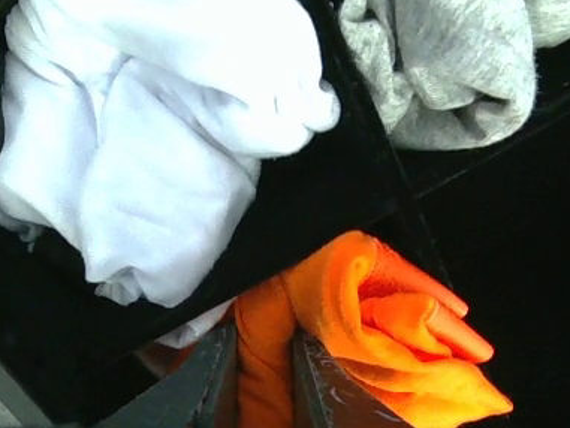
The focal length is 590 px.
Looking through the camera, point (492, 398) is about 13 centimeters away.
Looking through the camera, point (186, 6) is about 11 centimeters away.
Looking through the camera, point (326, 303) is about 12 centimeters away.
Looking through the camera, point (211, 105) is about 12 centimeters away.
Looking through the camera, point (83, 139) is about 13 centimeters away.
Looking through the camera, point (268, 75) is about 12 centimeters away.
